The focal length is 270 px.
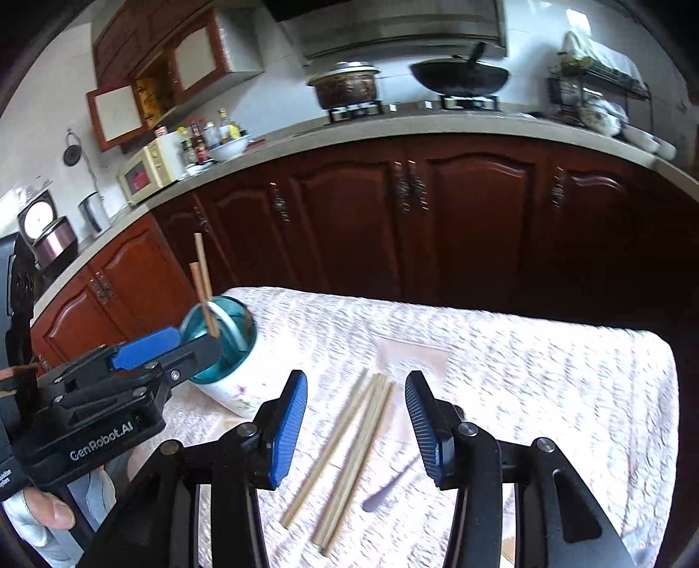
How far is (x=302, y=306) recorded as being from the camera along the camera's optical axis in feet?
1.422

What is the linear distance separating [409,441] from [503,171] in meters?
0.663

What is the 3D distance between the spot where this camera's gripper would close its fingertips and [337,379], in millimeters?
251

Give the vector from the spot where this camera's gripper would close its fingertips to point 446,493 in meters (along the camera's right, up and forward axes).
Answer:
(0.099, -0.158, 0.097)

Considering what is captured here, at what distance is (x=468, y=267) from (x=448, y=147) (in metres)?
0.379

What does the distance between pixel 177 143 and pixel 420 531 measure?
1.710 m

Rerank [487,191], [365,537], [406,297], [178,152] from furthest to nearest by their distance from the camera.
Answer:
[178,152] → [406,297] → [487,191] → [365,537]

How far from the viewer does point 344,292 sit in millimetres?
1025

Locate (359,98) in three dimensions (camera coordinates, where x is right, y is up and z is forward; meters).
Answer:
(0.022, 0.682, 0.670)

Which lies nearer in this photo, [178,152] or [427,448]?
[427,448]

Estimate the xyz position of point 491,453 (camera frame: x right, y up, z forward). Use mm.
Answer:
(41, -42, 64)

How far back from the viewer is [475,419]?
10.98 inches

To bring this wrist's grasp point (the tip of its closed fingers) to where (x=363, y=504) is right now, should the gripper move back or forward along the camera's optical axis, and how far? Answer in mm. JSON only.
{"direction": "forward", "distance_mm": 108}

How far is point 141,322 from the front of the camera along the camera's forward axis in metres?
1.016

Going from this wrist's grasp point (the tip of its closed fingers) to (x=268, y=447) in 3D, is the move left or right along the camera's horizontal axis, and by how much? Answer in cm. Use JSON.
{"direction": "left", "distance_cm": 2.6}

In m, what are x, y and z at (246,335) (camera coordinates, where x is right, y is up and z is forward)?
(-0.145, -0.034, 0.348)

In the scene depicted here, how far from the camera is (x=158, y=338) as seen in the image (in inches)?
6.27

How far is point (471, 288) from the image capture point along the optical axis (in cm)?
83.9

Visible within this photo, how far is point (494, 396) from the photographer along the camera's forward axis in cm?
29.1

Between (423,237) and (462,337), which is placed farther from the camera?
(423,237)

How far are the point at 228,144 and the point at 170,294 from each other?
823 millimetres

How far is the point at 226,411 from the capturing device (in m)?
0.363

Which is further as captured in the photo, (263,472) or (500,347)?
(500,347)

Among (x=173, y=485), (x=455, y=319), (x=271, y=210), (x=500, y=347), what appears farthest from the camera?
(x=271, y=210)

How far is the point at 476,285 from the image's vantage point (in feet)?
2.704

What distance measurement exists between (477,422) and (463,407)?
0.027m

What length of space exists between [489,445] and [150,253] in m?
1.445
